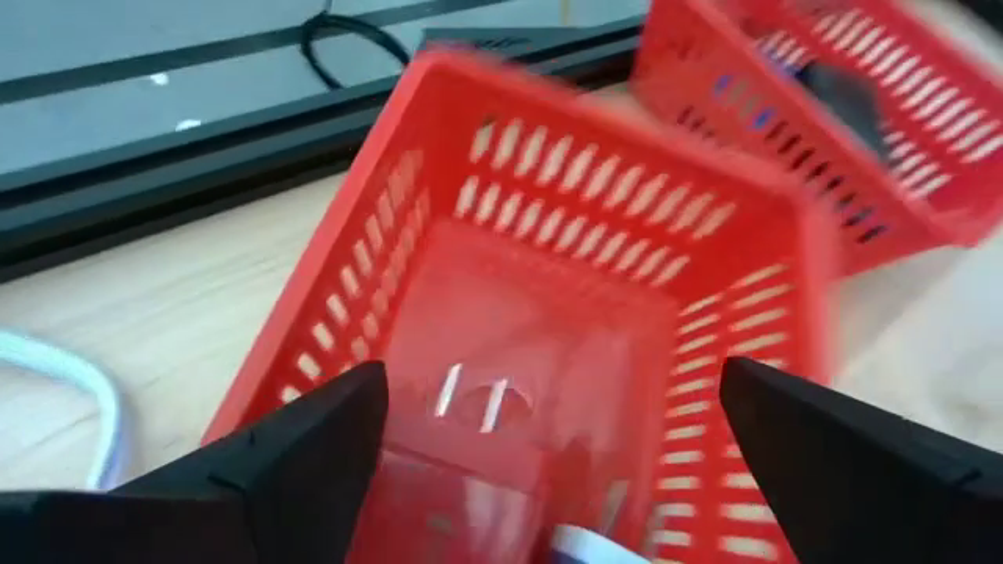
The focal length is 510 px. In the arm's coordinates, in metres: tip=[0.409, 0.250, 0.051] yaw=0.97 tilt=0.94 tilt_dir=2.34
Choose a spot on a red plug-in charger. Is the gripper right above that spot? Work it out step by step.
Red plug-in charger: at (469, 411)
Where the gripper would land: (498, 437)
Gap right in the image ≈ -0.009 m
Gap up in the image ≈ 0.007 m
Image right, in the arm's axes = (cos(yaw), sin(yaw)) = (cos(0.97), sin(0.97)) = (0.565, 0.825)
Image up, in the arm's axes = (-sin(yaw), cos(yaw)) = (-0.825, 0.565)
Move = gap right × image right + gap up × image up = -0.009 × (0.565, 0.825) + 0.007 × (-0.825, 0.565) = (-0.011, -0.003) m
New position = tip + move = (0.409, 0.250) + (-0.011, -0.003) = (0.398, 0.247) m
Length of the move = √((-0.011)² + (-0.003)²) = 0.011 m
Lined up (within 0.02 m)? 0.011 < 0.02, so yes
